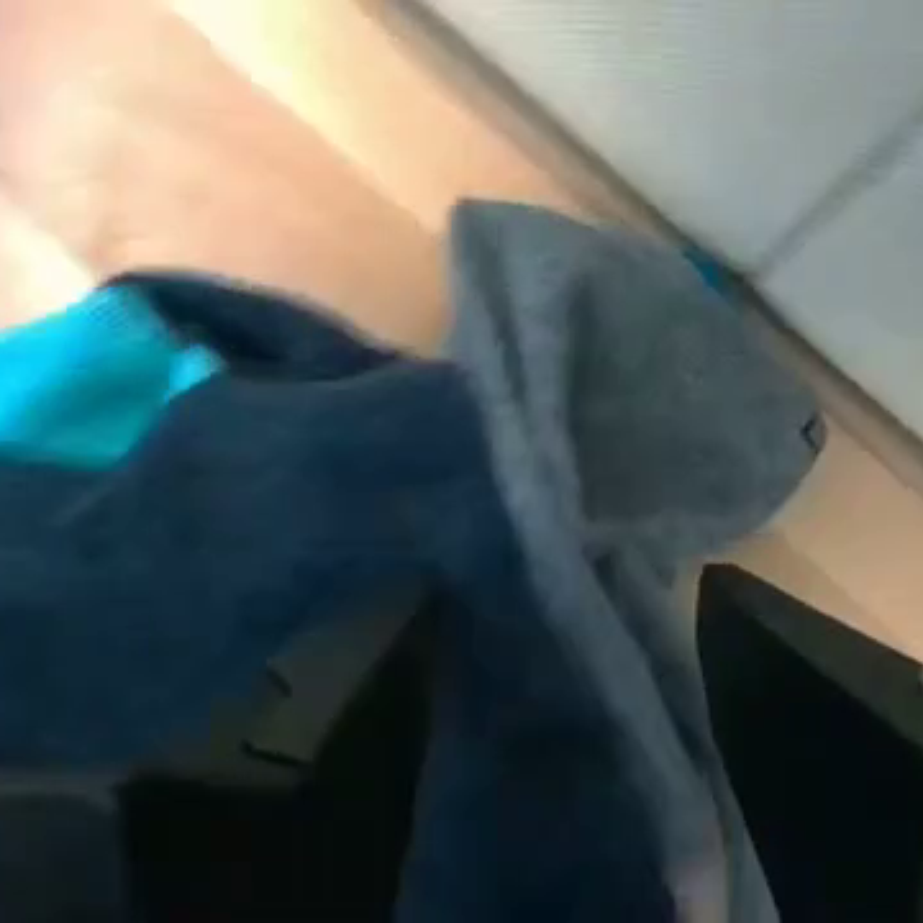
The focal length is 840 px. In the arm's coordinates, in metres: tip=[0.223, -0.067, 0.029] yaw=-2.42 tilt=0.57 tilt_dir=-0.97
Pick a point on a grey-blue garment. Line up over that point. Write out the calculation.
Grey-blue garment: pixel (549, 514)
Going straight down, the gripper lands at: (565, 604)
Error right in the image ≈ -0.002 m
Error up in the image ≈ 0.013 m
Image right, in the arm's axes = (cos(yaw), sin(yaw)) = (cos(-2.42), sin(-2.42)) = (-0.751, -0.661)
Image up, in the arm's axes = (-sin(yaw), cos(yaw)) = (0.661, -0.751)
Move = error right × image right + error up × image up = -0.002 × (-0.751, -0.661) + 0.013 × (0.661, -0.751) = (0.010, -0.008) m
Target = tip + move = (0.223, -0.067) + (0.010, -0.008) = (0.233, -0.075) m
Distance to move = √(0.010² + (-0.008)²) = 0.013 m
Already lined up (within 0.02 m)? 0.013 < 0.02, so yes
